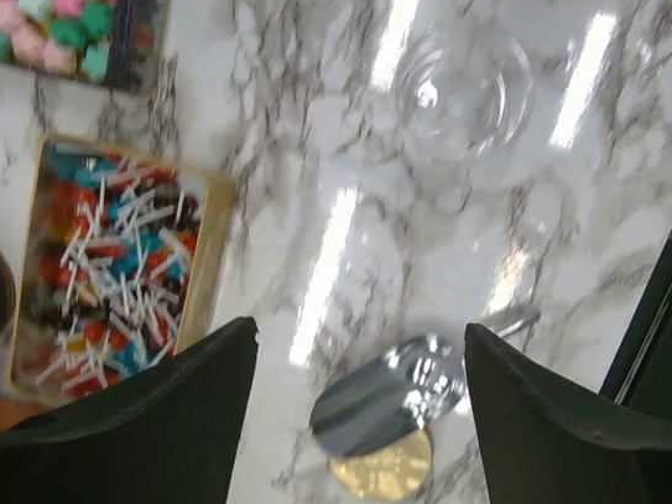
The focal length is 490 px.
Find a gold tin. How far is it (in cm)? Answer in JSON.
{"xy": [384, 476], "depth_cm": 38.5}
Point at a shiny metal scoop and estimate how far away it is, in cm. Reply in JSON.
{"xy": [406, 389], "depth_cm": 36.4}
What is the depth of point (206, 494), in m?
0.106
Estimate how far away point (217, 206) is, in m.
0.330
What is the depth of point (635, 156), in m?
0.338
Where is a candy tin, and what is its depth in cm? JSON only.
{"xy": [129, 228], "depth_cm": 34.3}
